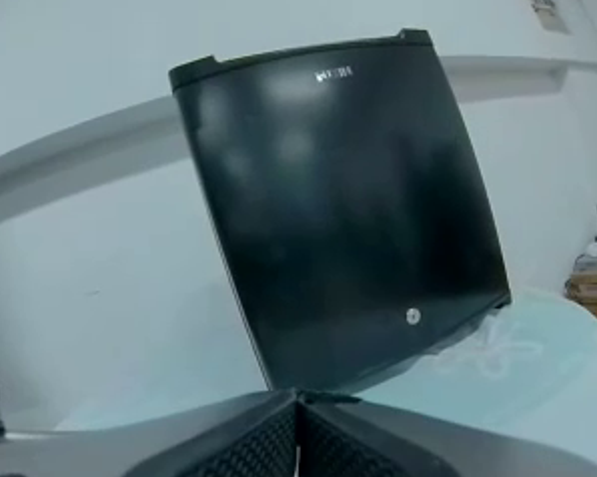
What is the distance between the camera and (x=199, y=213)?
0.975 meters

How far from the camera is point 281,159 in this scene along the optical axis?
365mm

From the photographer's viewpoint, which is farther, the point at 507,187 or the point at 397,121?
the point at 507,187

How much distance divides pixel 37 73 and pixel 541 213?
225.9 centimetres

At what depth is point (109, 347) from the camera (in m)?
0.880

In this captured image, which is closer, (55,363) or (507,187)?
(55,363)

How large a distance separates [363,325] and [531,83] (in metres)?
1.950

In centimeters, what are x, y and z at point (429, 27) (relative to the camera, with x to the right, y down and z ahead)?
(54.9, -88.5, 106.1)

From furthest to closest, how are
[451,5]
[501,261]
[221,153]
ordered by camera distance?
[451,5]
[501,261]
[221,153]

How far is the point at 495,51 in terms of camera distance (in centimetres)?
115.0

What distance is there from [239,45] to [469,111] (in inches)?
42.37

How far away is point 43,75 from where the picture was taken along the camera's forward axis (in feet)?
2.379

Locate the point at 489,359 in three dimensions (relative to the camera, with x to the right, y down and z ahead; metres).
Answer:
(0.248, 0.156, 0.338)

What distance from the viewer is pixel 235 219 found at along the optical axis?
354 millimetres

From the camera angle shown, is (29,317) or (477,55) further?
(477,55)

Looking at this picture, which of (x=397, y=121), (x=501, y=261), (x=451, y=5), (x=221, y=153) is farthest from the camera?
(x=451, y=5)

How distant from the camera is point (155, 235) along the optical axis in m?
0.939

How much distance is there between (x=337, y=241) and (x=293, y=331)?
4.92 inches

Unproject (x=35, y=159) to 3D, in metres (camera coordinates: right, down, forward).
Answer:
(-0.887, -0.270, 0.811)

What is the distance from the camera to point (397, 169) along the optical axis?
397 mm

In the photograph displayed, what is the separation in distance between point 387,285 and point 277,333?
15.6cm

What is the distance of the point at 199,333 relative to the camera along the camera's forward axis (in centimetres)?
95.5

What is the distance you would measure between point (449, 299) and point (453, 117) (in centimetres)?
27.9
